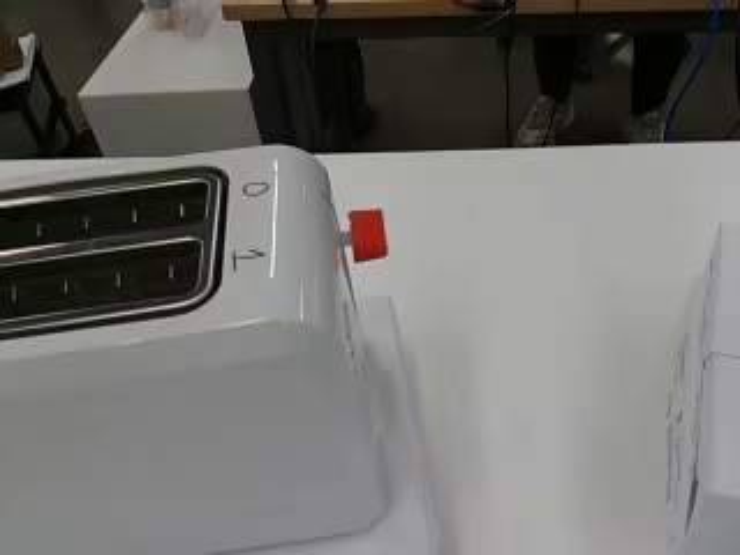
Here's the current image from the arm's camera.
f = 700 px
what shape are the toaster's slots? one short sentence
They are long, narrow rectangles.

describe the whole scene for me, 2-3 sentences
A white two-slot toaster with a red lever sits on a white tabletop, with part of another white object with dark markings at the right edge. Behind the table there's a wooden-topped desk with cables hanging down, a white cabinet, and someone's legs and shoes underneath.

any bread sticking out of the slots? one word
No

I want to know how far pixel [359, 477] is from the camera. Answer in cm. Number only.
37.6

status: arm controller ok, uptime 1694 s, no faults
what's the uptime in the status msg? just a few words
1694 s

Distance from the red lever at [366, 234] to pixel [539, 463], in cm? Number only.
21.7

